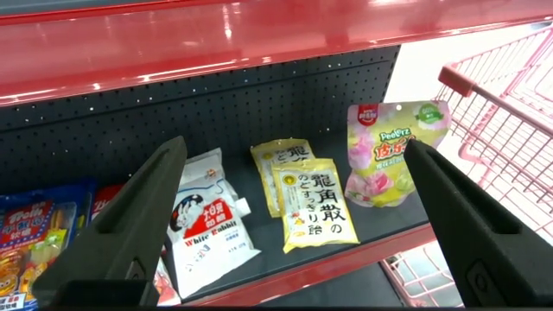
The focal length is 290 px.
The z-distance from the camera to the yellow packet at <312, 202> is 52.5 centimetres.
Edge to edge, the yellow packet at <312, 202> spans 12.1 centimetres.
